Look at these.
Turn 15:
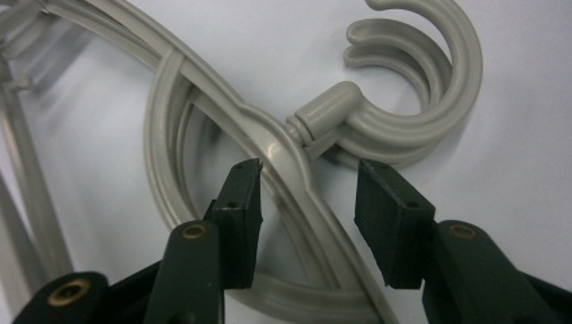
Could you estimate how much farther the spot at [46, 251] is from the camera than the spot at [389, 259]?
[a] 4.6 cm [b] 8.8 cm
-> a
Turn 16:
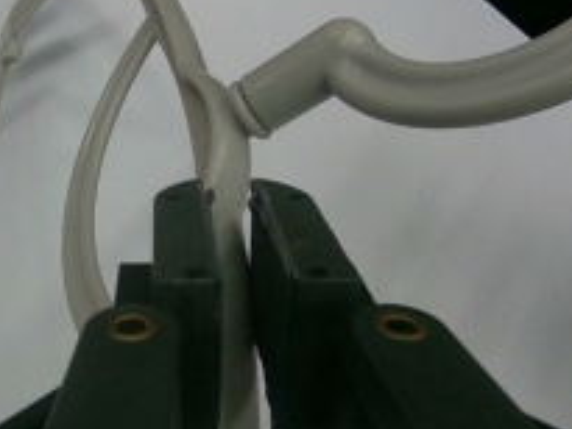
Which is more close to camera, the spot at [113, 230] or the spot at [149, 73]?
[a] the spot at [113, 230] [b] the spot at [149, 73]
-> a
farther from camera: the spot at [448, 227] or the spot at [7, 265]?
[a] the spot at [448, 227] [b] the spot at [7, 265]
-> a
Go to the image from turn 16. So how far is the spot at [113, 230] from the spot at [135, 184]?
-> 2.5 cm
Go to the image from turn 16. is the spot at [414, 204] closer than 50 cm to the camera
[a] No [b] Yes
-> b
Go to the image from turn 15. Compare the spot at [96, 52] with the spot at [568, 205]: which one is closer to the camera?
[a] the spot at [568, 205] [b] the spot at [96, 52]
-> a
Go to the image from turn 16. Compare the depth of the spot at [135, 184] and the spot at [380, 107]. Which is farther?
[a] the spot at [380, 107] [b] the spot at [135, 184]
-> b
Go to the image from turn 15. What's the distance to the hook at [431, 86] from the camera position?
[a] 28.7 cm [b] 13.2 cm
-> b
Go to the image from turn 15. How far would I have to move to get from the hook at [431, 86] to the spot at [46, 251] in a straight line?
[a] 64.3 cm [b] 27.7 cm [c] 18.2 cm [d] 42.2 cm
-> c
